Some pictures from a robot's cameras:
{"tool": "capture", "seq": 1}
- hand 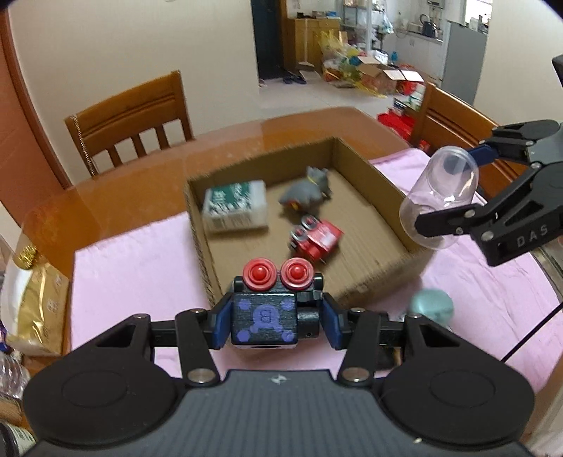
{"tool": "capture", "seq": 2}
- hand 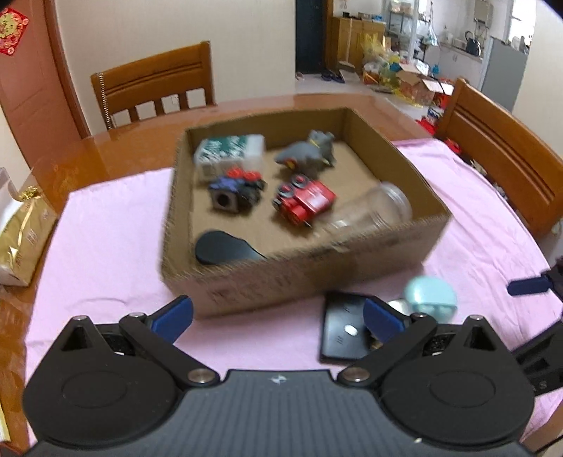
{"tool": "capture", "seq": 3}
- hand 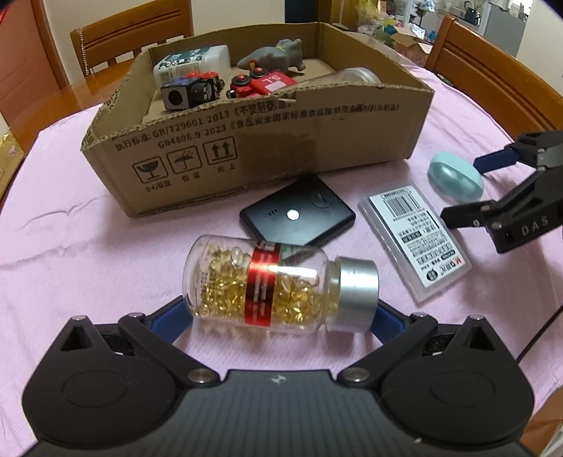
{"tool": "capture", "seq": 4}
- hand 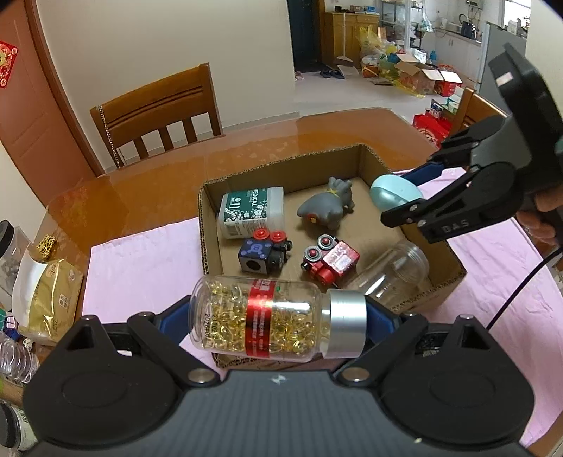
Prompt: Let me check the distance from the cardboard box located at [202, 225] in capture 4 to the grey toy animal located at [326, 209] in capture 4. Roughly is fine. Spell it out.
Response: one hundred forty-six millimetres

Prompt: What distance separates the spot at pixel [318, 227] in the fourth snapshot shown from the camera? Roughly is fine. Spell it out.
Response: three hundred forty-nine millimetres

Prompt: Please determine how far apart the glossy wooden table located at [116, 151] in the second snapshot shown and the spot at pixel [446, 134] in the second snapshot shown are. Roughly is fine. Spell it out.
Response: seven hundred forty millimetres

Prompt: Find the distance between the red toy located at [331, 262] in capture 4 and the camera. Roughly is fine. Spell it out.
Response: two hundred seventy-four millimetres

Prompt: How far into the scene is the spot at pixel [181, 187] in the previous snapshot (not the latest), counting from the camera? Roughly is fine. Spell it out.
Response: one hundred seventy-two millimetres

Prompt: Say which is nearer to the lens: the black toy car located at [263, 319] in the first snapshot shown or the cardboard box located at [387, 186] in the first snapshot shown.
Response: the black toy car

